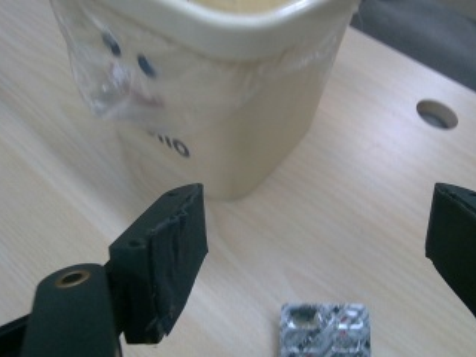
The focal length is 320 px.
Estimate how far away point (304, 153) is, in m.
0.30
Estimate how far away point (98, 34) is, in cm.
17.5
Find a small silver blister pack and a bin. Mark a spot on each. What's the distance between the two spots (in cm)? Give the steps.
Small silver blister pack: pixel (326, 332), depth ≈ 19.5 cm
Bin: pixel (225, 127), depth ≈ 18.0 cm
Gap in the image plane ≈ 13.5 cm
Depth gap = 19.5 − 18.0 = 1.5 cm
Total distance = √(gap in the image plane² + depth gap²) = √(13.5² + 1.5²) = 13.6 cm
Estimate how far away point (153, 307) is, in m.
0.07
